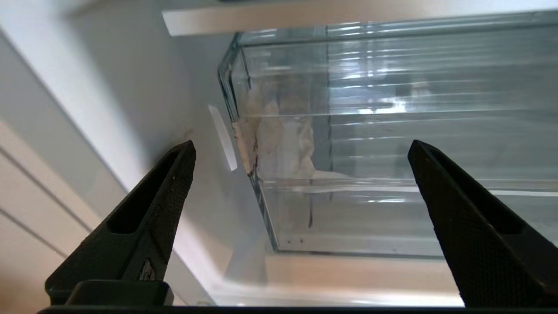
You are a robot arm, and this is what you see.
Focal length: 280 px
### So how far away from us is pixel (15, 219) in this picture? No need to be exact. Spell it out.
Nine inches

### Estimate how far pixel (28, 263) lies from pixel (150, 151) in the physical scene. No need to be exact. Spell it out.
Ten inches

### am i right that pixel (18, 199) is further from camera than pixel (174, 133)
Yes

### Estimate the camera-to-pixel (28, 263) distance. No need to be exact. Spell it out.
Eleven inches

